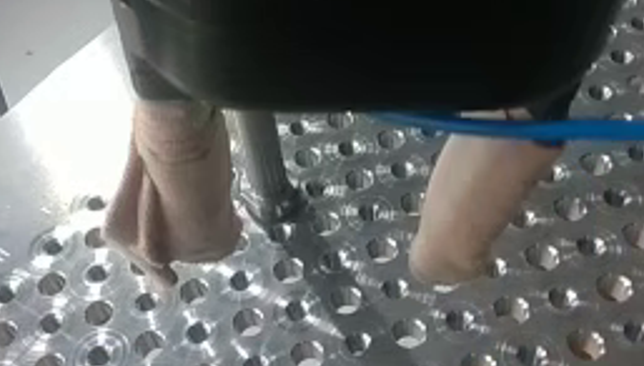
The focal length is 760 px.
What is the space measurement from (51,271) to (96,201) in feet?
0.093

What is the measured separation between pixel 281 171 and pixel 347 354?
0.058 metres

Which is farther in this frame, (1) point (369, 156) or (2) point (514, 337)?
(1) point (369, 156)

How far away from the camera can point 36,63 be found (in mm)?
1337

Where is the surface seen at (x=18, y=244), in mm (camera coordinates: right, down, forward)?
(-96, 19, 238)

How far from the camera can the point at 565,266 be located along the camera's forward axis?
21.6cm

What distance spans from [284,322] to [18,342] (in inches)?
3.01

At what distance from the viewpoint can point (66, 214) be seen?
0.802ft

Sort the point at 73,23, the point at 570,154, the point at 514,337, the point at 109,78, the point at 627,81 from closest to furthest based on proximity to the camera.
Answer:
the point at 514,337
the point at 570,154
the point at 627,81
the point at 109,78
the point at 73,23

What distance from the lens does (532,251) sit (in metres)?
0.221

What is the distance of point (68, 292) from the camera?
224 mm

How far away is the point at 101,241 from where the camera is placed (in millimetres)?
236

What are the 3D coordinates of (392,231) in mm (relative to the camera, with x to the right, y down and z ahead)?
(21, 15, 229)

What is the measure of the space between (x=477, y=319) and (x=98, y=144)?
14.2cm

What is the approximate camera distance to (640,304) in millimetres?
206

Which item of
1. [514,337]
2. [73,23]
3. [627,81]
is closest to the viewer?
[514,337]

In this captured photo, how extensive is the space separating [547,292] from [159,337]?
4.25 inches

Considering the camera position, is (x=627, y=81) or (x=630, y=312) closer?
(x=630, y=312)

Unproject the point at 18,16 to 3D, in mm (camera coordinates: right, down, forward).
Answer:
(-576, -317, 1428)

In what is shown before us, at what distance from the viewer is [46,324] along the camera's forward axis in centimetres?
21.8

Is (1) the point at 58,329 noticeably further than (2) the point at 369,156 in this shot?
No

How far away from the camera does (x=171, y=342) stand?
21.1 centimetres
